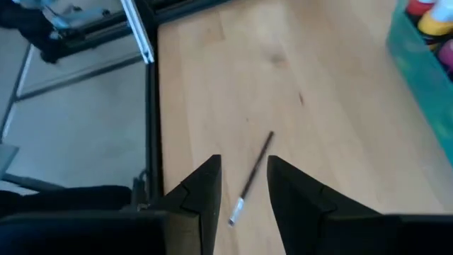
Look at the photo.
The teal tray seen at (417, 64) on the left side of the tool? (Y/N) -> N
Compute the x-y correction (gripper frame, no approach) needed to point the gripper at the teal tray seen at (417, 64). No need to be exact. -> right 9 in / up 1 in
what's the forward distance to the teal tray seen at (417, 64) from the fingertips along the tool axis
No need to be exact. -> 8 in
